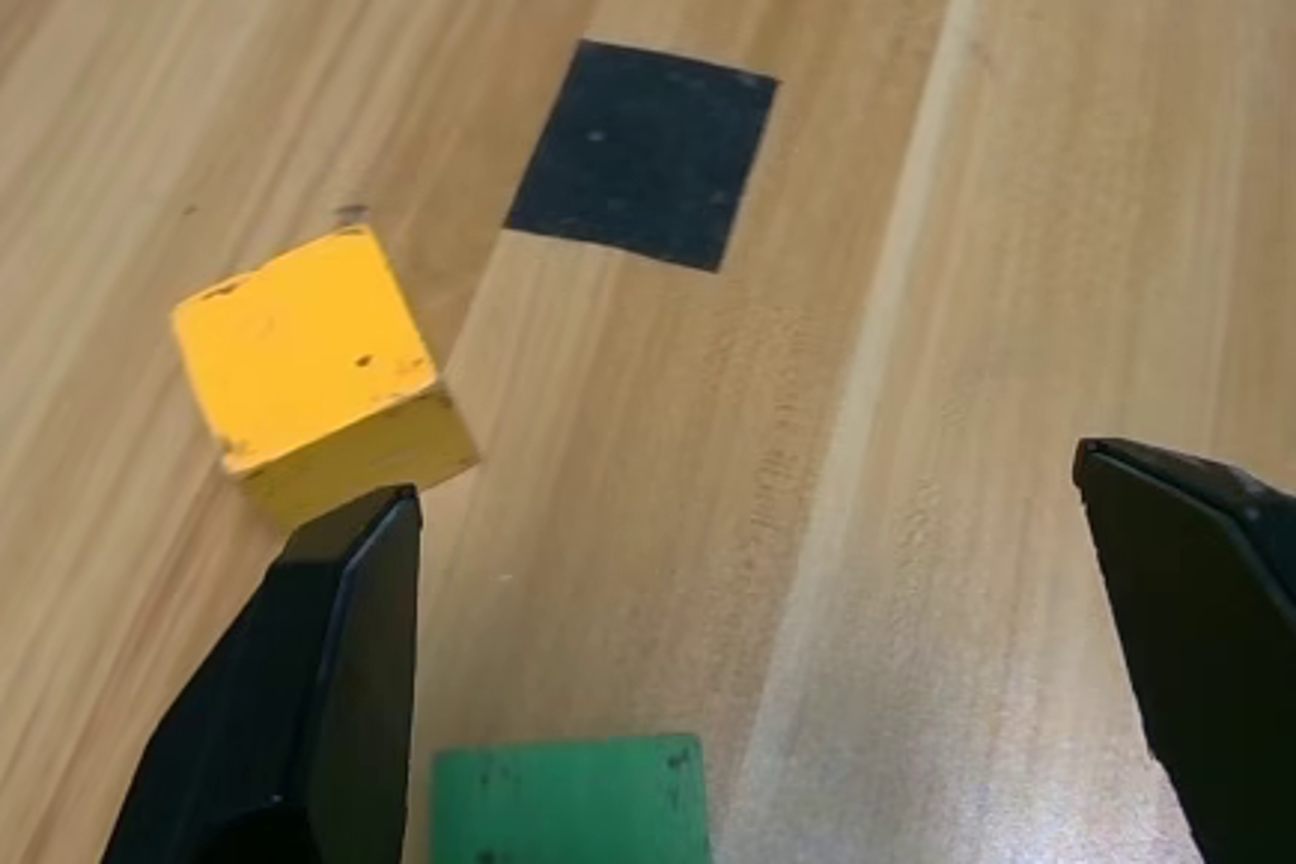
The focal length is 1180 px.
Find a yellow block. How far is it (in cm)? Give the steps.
Position in the image: (320, 391)
Opposite edges: (217, 435), (422, 339)
Span in the image = √((422 - 217)² + (435 - 339)²) = 226 px
Real span ≈ 3.9 cm
Distance = focal length × real span / span in the image = 1180 × 3.9 / 226 = 20.4 cm
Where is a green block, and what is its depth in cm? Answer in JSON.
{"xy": [543, 829], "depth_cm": 16.8}
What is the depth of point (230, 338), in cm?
21.1
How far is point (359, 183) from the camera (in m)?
0.269
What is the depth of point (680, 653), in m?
0.218
